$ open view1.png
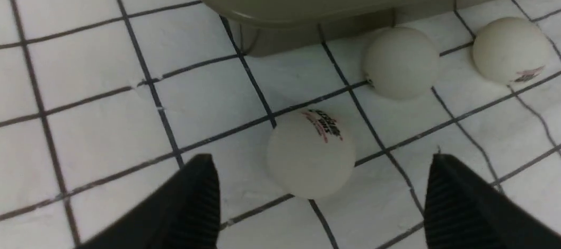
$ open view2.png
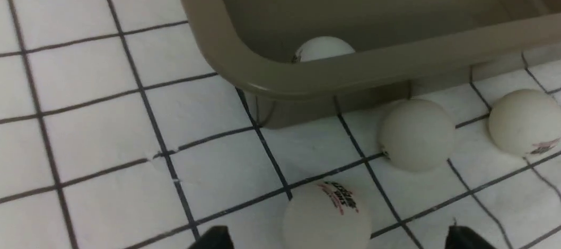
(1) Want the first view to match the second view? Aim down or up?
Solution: up
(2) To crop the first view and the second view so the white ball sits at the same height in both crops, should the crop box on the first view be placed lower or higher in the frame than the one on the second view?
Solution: higher
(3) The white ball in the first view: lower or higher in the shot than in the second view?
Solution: higher
